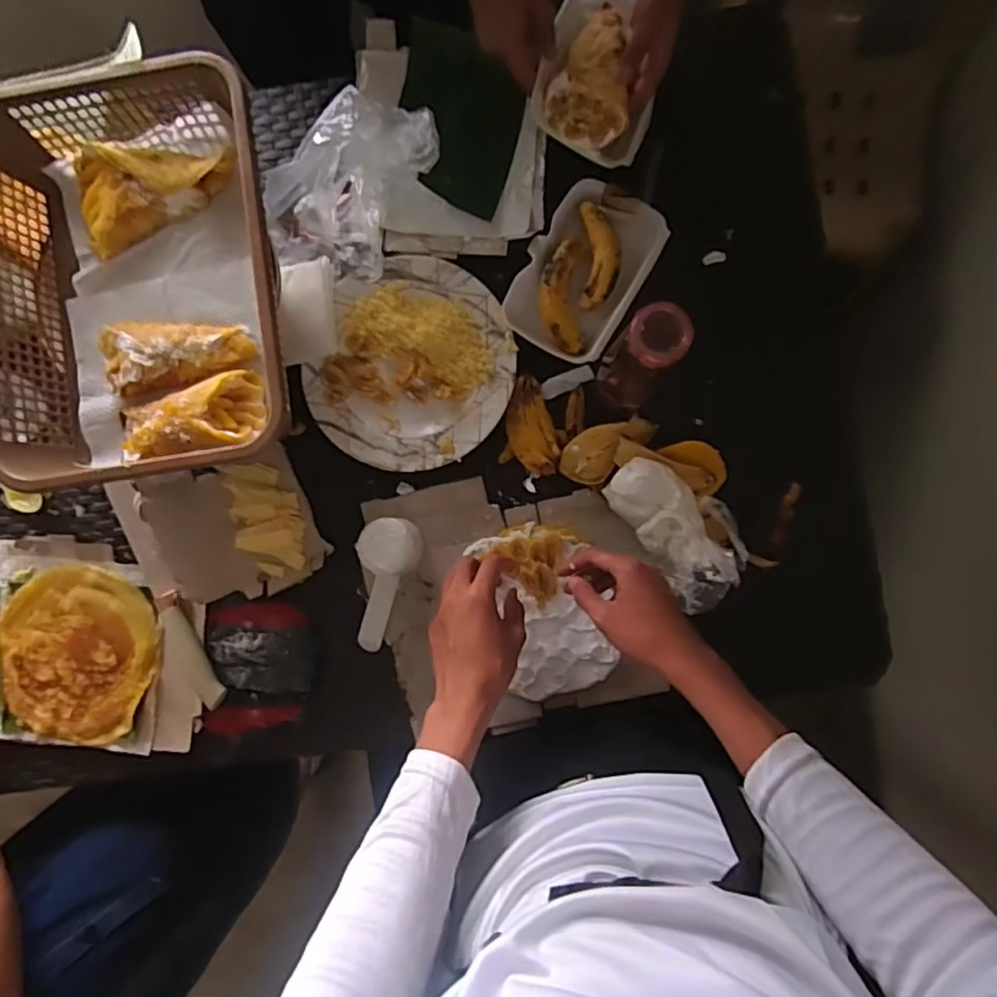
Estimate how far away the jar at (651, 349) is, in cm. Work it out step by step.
Edges: (680, 307), (613, 407)
Real span ≈ 11.1 cm
Span in the image = √((680 − 613)² + (407 − 307)²) = 120 px
Focal length ≈ 620 px
Depth = focal length × real span / span in the image = 620 × 11.1 / 120 = 57.4 cm
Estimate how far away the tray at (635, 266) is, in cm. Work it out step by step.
Edges: (629, 196), (539, 349)
Real span ≈ 18.7 cm
Span in the image = √((629 − 539)² + (349 − 196)²) = 178 px
Depth = focal length × real span / span in the image = 620 × 18.7 / 178 = 65.1 cm
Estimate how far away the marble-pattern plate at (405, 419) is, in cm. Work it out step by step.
Edges: (408, 256), (408, 473)
Real span ≈ 23.2 cm
Span in the image = 473 − 256 = 217 px
Depth = focal length × real span / span in the image = 620 × 23.2 / 217 = 66.3 cm
